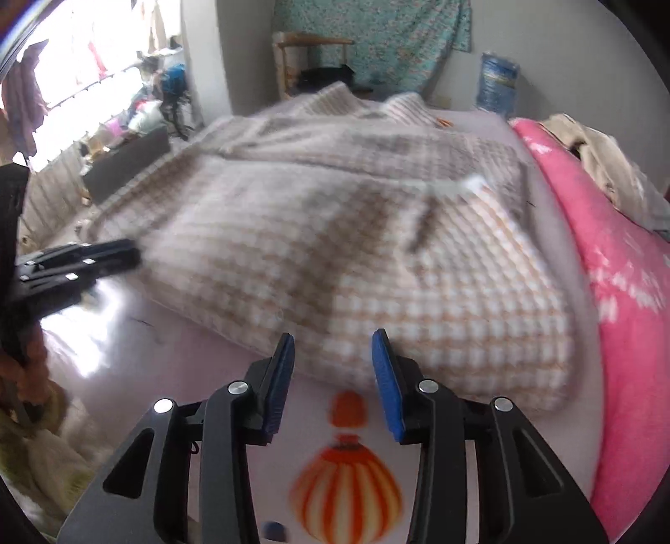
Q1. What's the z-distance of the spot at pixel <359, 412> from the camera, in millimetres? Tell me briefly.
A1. 128 mm or so.

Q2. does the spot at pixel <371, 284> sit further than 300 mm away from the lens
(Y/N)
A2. N.

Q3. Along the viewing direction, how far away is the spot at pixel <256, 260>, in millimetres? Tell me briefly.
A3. That's 154 mm.

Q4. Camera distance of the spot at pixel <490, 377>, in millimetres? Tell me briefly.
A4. Close to 106 mm.

